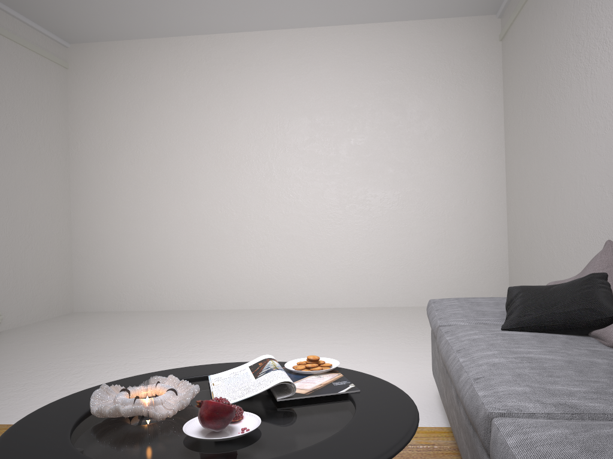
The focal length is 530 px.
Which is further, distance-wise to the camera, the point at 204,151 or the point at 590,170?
the point at 204,151

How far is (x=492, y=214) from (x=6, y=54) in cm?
532

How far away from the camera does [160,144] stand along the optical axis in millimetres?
6241

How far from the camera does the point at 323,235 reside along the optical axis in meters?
6.05

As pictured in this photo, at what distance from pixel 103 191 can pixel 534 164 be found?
478cm

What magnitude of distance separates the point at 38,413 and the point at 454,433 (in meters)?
1.31

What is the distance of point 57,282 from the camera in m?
6.05

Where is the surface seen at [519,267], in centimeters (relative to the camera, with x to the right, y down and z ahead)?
(195, 38, 539)

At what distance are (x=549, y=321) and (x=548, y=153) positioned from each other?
2780 millimetres

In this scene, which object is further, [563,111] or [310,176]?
[310,176]

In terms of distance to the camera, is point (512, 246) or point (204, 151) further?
point (204, 151)

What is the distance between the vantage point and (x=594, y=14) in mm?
3368

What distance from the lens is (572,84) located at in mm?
3775

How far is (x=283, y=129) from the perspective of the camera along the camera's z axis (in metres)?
6.09

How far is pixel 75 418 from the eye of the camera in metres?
1.24

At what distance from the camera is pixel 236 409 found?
120 centimetres

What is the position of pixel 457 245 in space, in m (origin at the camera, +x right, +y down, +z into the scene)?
(1.45, 0.18, 5.90)

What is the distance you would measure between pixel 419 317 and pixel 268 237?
199 cm

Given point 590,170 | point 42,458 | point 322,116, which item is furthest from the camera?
point 322,116

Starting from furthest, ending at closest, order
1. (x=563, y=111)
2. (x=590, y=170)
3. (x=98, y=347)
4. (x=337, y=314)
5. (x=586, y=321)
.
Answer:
1. (x=337, y=314)
2. (x=98, y=347)
3. (x=563, y=111)
4. (x=590, y=170)
5. (x=586, y=321)

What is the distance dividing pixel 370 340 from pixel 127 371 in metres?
1.80

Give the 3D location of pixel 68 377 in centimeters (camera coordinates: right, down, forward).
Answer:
(-164, 93, 335)

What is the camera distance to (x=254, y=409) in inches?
50.7
